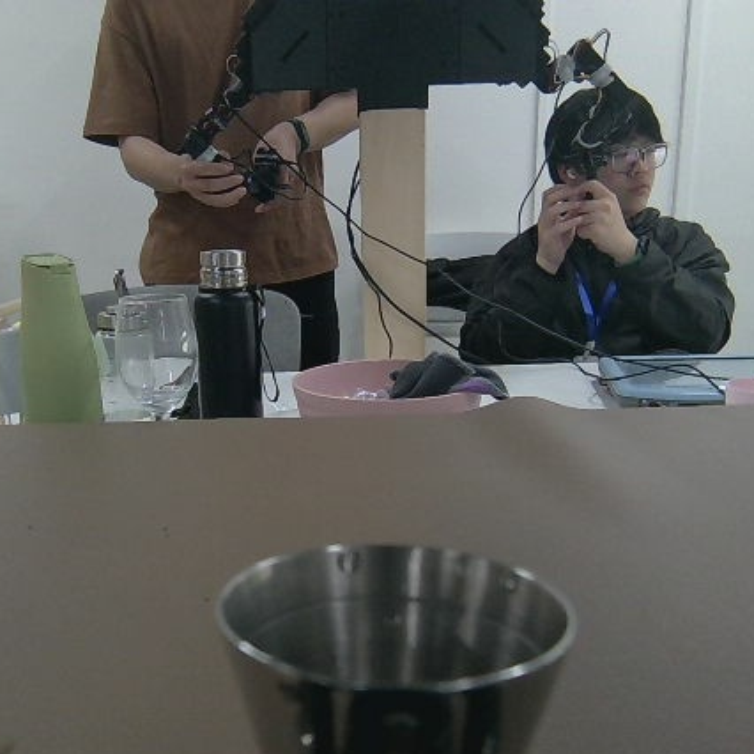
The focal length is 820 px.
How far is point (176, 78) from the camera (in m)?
1.591
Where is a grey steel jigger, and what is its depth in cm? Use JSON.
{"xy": [356, 712], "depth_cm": 17.3}
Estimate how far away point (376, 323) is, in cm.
124.6
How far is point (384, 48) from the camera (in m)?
1.155
